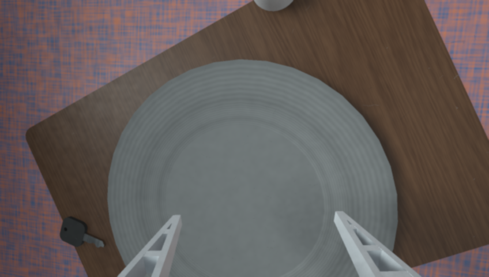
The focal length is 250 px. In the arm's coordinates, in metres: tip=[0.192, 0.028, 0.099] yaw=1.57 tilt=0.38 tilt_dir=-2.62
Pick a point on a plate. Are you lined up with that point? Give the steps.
Plate: at (249, 173)
Spot straight below the gripper: (268, 184)
Offset right in the picture ≈ -0.017 m
Offset up in the picture ≈ 0.009 m
Picture right, in the arm's axes = (cos(yaw), sin(yaw)) = (cos(1.57), sin(1.57)) = (0.001, 1.000)
Picture up, in the arm's axes = (-sin(yaw), cos(yaw)) = (-1.000, 0.001)
Move = offset right · picture right + offset up · picture up = -0.017 · (0.001, 1.000) + 0.009 · (-1.000, 0.001) = (-0.009, -0.017) m
New position = tip + move = (0.192, 0.028) + (-0.009, -0.017) = (0.183, 0.011) m
Distance to move = √((-0.009)² + (-0.017)²) = 0.019 m
Lined up (within 0.02 m)? 0.019 < 0.02, so yes
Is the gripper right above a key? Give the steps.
Key: at (78, 233)
Spot straight below the gripper: (268, 184)
Offset right in the picture ≈ -0.194 m
Offset up in the picture ≈ -0.056 m
Picture right, in the arm's axes = (cos(yaw), sin(yaw)) = (cos(1.57), sin(1.57)) = (0.001, 1.000)
Picture up, in the arm's axes = (-sin(yaw), cos(yaw)) = (-1.000, 0.001)
Move = offset right · picture right + offset up · picture up = -0.194 · (0.001, 1.000) + (-0.056) · (-1.000, 0.001) = (0.056, -0.194) m
New position = tip + move = (0.192, 0.028) + (0.056, -0.194) = (0.248, -0.166) m
Distance to move = √(0.056² + (-0.194)²) = 0.202 m
Lined up (within 0.02 m)? 0.202 ≥ 0.02, so no
